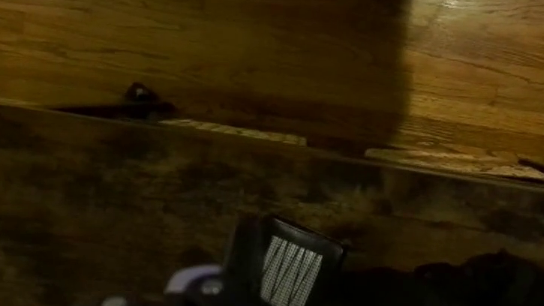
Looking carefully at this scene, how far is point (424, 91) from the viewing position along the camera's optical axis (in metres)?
1.308

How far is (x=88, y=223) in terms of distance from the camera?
1.960ft

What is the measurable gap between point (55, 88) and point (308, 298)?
1045 millimetres

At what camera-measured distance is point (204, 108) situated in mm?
1359

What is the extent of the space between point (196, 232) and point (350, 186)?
171 mm

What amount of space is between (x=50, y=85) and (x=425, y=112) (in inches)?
35.79

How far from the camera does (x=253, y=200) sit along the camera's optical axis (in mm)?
580

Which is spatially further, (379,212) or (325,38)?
(325,38)

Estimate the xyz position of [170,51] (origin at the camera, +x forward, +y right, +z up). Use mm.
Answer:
(1355, -240, 241)

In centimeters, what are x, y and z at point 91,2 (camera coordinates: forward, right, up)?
(136.0, -42.2, 35.3)

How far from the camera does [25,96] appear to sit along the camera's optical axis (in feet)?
4.577

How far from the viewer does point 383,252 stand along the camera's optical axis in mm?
574

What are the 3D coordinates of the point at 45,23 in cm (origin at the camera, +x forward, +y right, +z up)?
(137.5, -53.6, 30.6)

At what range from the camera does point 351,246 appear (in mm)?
576

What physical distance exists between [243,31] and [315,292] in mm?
893

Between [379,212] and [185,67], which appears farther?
[185,67]

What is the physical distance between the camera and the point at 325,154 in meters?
0.575

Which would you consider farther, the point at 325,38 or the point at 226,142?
the point at 325,38

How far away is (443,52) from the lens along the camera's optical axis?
129.6 cm

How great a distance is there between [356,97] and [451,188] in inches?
30.76

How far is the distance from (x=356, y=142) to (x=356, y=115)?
0.067 metres
